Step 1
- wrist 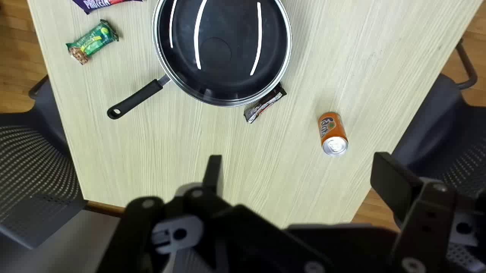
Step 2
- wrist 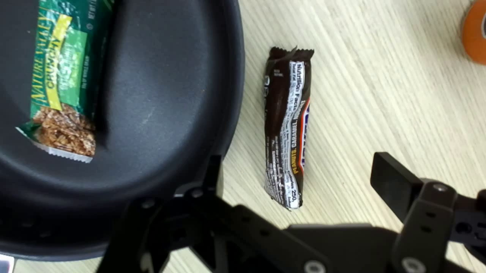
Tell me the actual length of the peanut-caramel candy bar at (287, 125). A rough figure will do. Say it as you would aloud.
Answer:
Twelve centimetres.
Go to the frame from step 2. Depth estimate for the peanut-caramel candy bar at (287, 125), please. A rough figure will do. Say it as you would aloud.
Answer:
Twenty centimetres.
